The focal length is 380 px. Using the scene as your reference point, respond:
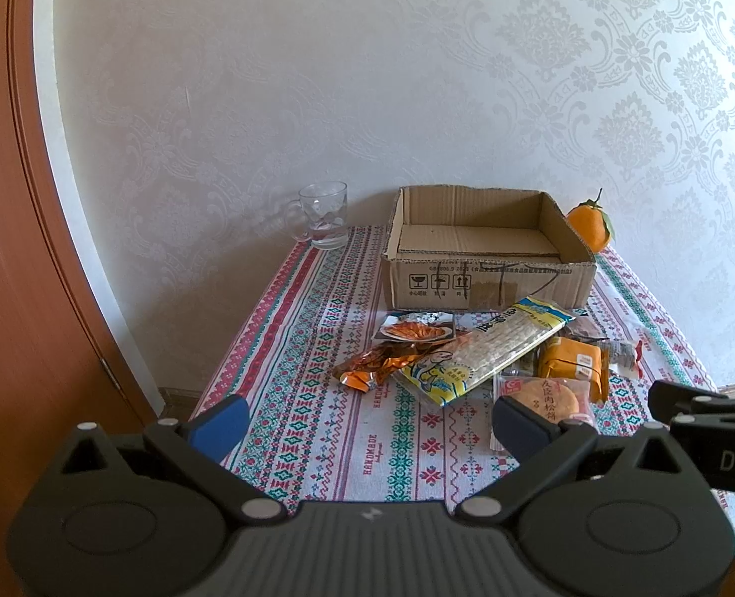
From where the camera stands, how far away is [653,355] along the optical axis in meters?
0.324

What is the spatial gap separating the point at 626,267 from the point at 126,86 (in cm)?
97.6

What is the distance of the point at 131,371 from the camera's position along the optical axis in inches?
34.67

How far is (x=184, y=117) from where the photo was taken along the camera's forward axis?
0.572 m

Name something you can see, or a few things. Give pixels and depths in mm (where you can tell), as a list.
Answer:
- patterned tablecloth [296, 335]: 421 mm
- orange wrapper [376, 367]: 345 mm
- leaf [608, 224]: 497 mm
- orange cake packet [571, 362]: 301 mm
- empty cardboard box [481, 254]
- long yellow cracker pack [486, 355]: 319 mm

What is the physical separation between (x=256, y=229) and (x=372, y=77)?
357mm

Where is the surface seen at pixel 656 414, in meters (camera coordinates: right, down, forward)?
(0.138, 0.054, 0.130)

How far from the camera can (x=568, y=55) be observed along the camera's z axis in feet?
1.441

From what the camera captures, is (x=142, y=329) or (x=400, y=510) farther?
(x=142, y=329)

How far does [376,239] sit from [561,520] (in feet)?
1.929

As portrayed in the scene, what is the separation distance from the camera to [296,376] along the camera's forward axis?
1.199 ft

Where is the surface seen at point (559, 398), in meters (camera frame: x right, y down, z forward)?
(0.153, 0.079, 0.258)

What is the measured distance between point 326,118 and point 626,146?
1.744 ft

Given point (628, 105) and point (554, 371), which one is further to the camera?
point (628, 105)

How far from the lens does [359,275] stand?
20.65 inches

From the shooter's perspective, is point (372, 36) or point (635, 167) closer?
point (372, 36)

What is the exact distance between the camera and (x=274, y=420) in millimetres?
316

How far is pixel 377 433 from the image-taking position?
11.72 inches
